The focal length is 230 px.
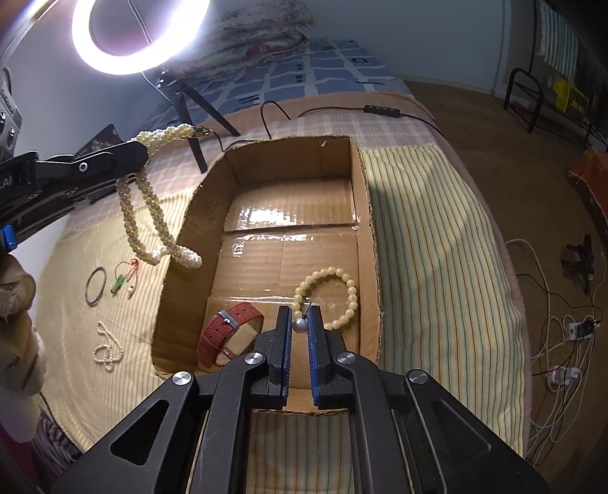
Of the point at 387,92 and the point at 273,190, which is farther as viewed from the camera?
the point at 387,92

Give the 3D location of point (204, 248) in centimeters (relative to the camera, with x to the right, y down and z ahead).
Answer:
(-10.2, -0.5, 23.9)

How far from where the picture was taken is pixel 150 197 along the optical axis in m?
0.117

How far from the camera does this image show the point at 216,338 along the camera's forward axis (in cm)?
15.0

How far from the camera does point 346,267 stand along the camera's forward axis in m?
0.222

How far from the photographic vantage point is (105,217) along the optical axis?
0.382 meters

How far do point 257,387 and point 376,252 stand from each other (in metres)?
0.122

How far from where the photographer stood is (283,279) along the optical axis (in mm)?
228

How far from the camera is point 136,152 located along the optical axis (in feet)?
0.317

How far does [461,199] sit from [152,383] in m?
0.425

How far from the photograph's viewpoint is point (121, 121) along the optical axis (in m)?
0.630

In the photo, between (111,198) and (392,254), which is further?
(111,198)

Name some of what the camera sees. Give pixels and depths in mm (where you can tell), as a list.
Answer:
- red-cord green pendant [121,282]
- thin pearl chain [108,352]
- red-strap watch [228,336]: 153 mm
- cream bead bracelet [330,296]
- dark bangle [95,290]
- single pearl earring [299,326]

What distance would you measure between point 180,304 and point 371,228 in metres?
0.180

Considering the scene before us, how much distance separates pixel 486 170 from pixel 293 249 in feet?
3.104

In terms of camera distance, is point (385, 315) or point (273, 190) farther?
point (273, 190)

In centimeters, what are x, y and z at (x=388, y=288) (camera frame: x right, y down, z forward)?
(8.3, 3.4, 20.5)

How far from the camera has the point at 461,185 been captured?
0.239m
